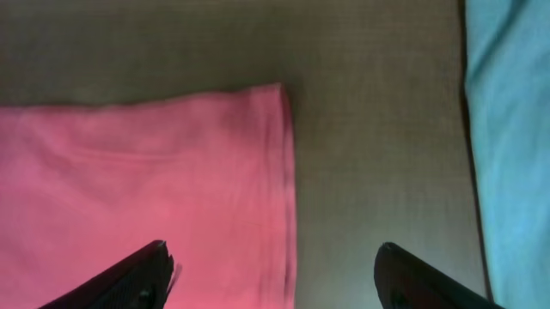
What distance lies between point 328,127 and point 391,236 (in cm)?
7.2

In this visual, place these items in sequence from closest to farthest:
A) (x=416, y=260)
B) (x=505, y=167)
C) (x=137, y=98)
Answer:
(x=416, y=260) < (x=505, y=167) < (x=137, y=98)

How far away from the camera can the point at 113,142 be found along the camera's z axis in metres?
0.183

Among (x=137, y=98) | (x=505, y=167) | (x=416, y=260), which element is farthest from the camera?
(x=137, y=98)

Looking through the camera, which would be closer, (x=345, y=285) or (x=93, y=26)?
(x=345, y=285)

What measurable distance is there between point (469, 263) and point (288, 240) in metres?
0.100

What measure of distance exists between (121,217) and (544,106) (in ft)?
0.823

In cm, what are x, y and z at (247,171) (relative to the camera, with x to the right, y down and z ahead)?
(-1.5, 1.0, 17.0)

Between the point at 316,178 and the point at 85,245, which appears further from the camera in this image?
the point at 85,245

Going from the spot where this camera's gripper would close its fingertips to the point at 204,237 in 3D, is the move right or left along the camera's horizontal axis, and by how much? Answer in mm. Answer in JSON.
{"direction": "left", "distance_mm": 42}

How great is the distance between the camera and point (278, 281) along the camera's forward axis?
6.59 inches

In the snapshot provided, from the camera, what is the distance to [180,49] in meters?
0.176

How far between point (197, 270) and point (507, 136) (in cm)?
19.2

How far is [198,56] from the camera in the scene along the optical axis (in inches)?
6.87

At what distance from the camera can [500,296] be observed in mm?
146

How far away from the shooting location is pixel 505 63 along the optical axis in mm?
144

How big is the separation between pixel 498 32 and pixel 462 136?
5.6cm

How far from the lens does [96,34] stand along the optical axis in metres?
0.185

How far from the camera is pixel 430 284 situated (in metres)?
0.064

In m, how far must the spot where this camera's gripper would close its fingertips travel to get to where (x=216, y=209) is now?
0.085

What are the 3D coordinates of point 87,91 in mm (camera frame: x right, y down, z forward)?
(-124, -42, 186)

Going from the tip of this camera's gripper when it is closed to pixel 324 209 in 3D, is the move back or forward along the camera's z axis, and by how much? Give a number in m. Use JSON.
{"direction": "forward", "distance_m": 0.069}

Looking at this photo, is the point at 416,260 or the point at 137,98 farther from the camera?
the point at 137,98

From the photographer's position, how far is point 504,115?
145mm

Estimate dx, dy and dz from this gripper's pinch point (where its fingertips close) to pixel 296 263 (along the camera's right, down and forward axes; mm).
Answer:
(14, 31, 71)

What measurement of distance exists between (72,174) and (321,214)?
168 millimetres

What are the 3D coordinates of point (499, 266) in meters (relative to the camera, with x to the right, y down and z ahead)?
(0.121, 0.060, 0.147)
